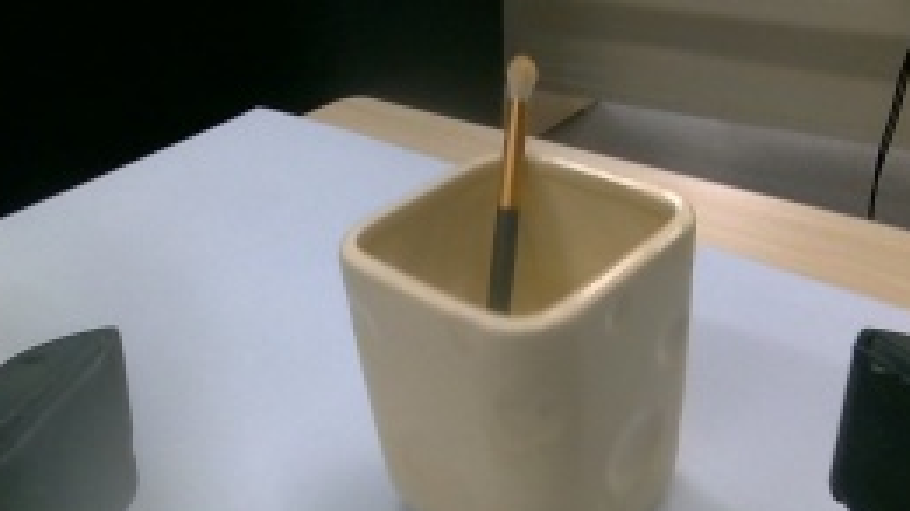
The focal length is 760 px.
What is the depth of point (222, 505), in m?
0.29
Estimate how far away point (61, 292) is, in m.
0.45
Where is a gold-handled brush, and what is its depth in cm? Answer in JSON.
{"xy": [523, 68], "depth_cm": 24.7}
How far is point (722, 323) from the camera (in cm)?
34.0
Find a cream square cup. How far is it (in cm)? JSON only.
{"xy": [526, 400], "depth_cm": 19.1}
